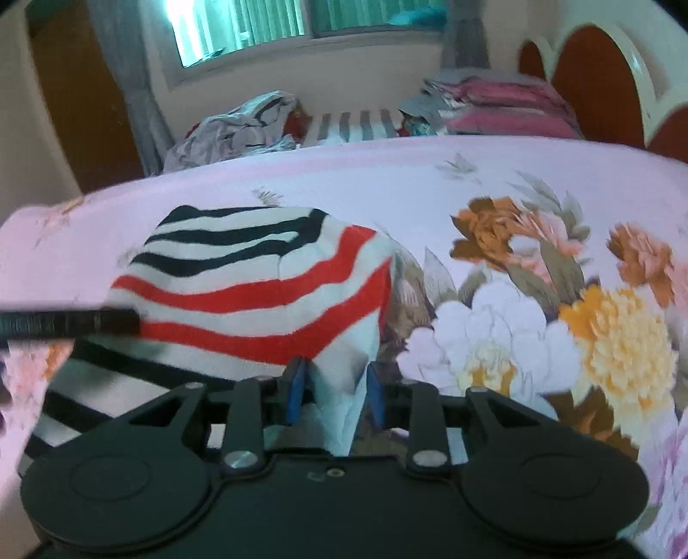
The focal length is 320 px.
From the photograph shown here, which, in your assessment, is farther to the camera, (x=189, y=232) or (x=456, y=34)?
(x=456, y=34)

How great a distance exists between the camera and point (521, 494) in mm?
42

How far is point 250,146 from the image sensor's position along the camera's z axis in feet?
3.962

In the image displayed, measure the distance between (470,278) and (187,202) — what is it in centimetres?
36.7

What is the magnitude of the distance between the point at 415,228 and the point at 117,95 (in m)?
2.229

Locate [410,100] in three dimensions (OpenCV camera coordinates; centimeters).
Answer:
(29.1, -79.4, 112.0)

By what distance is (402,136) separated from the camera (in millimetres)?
1176

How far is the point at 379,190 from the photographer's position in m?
0.334

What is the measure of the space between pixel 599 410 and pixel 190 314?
271mm

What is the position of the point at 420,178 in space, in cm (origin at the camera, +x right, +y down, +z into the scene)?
(9.3, -13.3, 34.2)

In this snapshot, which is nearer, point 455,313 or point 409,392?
point 409,392

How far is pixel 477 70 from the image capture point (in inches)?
32.53

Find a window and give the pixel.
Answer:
[275, 25]

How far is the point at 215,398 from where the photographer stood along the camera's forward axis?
8.6 centimetres

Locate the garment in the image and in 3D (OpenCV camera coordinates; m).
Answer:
(258,275), at (-0.055, -0.012, 0.211)

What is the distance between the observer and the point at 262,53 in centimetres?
136.3

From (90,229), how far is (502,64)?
193.5 cm

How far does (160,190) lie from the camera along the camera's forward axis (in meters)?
0.446
